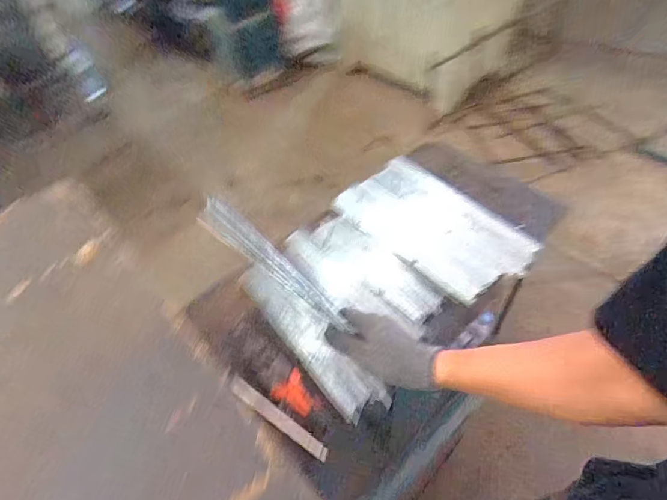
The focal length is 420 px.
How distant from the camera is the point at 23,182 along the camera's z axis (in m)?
1.806

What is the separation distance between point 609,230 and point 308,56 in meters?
1.768

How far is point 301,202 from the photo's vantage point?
83.02 inches

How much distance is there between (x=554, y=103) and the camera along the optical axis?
2455mm

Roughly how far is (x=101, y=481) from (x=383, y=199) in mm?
702

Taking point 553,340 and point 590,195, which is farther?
point 590,195

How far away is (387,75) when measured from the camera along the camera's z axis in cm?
245.1

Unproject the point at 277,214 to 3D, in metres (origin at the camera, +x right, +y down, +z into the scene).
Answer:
(-0.278, -0.177, 2.080)

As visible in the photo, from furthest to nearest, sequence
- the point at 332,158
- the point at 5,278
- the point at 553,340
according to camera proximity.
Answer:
1. the point at 332,158
2. the point at 5,278
3. the point at 553,340

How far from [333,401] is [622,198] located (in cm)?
167.6

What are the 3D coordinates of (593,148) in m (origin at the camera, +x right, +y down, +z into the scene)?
(1.195, -0.464, 1.928)

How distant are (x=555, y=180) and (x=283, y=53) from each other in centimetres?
152.8

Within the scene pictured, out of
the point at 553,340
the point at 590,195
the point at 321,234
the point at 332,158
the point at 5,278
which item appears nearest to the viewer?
the point at 553,340

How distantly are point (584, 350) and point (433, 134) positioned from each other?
6.665 feet

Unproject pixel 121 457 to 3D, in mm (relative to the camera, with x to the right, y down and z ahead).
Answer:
(-266, 259, 527)

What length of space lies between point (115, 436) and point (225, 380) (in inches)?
5.88

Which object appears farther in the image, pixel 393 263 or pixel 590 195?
pixel 590 195

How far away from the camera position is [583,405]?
408mm

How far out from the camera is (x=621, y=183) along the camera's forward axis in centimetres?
178.7

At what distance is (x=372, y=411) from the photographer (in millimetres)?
661

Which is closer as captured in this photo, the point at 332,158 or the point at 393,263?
the point at 393,263

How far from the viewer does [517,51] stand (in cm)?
223.9

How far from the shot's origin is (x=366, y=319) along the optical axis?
1.859 feet
